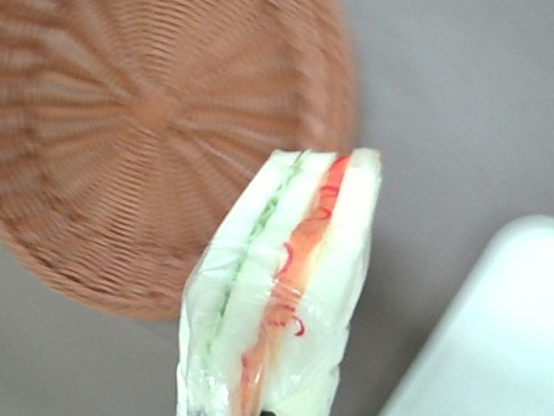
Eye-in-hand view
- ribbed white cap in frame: no
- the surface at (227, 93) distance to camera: 40.3 cm
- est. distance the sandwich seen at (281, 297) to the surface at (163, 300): 24.5 cm
